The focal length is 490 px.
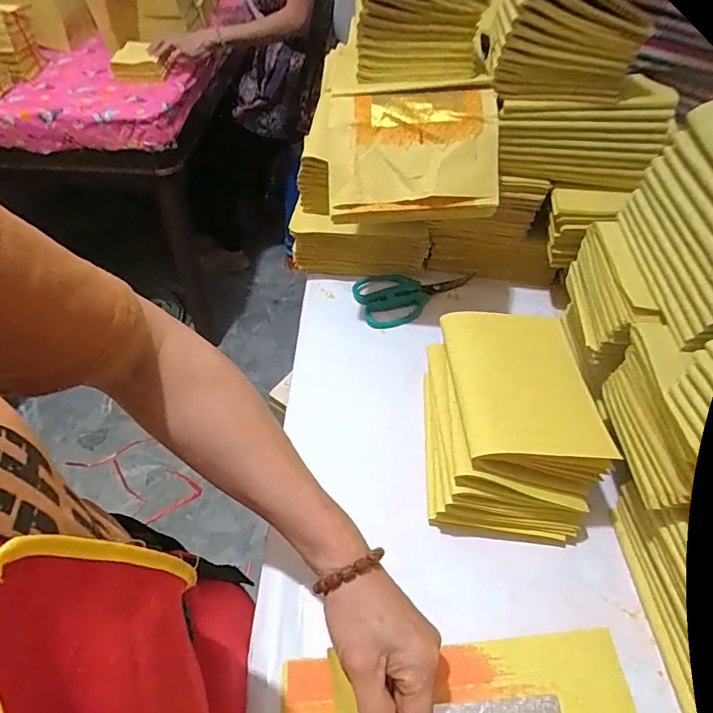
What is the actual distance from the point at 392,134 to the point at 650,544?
41.9cm

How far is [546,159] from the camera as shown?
52.4cm

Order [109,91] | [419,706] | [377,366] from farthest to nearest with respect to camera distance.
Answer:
[109,91] → [377,366] → [419,706]

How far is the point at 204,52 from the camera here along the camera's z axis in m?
1.371

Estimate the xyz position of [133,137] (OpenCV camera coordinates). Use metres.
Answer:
(-0.534, -0.525, 1.183)

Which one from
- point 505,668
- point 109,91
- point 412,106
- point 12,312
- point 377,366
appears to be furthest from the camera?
point 109,91

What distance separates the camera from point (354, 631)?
0.957ft

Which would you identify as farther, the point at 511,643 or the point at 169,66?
the point at 169,66

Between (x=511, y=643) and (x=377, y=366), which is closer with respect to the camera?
(x=511, y=643)

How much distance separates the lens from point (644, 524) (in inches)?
15.10

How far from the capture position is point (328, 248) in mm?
612

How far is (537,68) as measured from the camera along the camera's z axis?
467 mm

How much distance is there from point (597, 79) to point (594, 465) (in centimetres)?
36.3

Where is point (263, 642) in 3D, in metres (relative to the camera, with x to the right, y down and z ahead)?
(-0.067, 0.206, 0.355)

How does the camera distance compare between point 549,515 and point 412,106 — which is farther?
point 412,106

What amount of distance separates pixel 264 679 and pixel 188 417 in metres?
0.192

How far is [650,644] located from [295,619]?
261mm

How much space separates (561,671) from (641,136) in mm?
481

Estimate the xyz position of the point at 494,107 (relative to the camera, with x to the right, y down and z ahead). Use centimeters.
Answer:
(13.3, -24.0, 47.5)

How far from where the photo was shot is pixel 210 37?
134.3 centimetres

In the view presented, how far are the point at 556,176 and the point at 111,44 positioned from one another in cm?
147.8

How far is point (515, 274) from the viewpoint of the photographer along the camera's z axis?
633 mm

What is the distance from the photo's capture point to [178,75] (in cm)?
133.3
